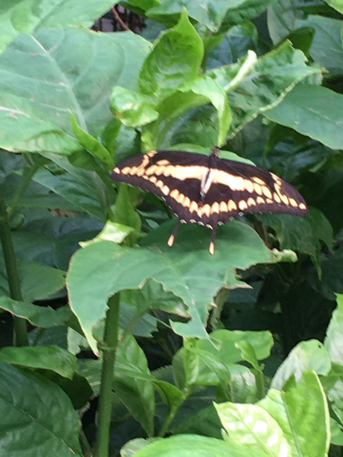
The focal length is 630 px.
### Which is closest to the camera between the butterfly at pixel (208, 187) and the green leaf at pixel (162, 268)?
The green leaf.

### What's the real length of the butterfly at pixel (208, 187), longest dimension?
0.118 m.

